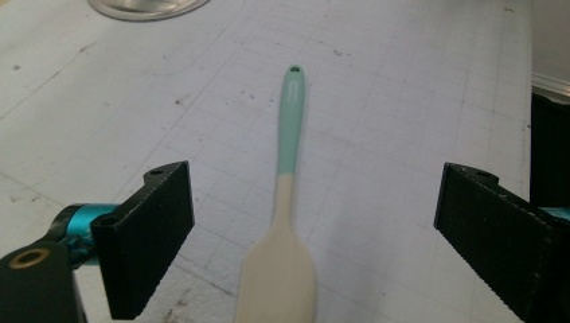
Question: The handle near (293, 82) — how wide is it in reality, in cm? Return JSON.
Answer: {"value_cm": 1.7}

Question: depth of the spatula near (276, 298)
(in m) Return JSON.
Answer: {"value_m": 0.160}

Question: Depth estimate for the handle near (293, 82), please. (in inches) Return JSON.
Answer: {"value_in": 9.7}

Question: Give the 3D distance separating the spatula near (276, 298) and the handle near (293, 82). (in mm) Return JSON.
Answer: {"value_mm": 166}

